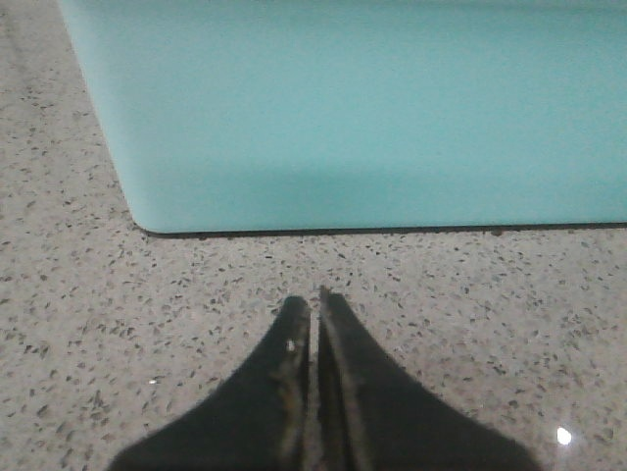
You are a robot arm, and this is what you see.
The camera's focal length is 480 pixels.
delta depth the spot at pixel (2, 97) vs the spot at pixel (190, 146)? -> approximately 0.103 metres
What distance separates the spot at pixel (513, 436) from the camera? -> approximately 0.131 metres
Which would the camera see as farther away: the spot at pixel (44, 49) or the spot at pixel (141, 93)? -> the spot at pixel (44, 49)
Q: distance between the spot at pixel (190, 146) and the spot at pixel (513, 436)? -> approximately 0.122 metres
Straight-line distance, the spot at pixel (44, 49) to the spot at pixel (340, 177)? -> approximately 0.239 metres
Is distance camera to the spot at pixel (340, 177) smaller than 0.09 metres? Write 1 for yes and 0 for no. -> 0
depth of the spot at pixel (496, 360) -> approximately 0.148 metres
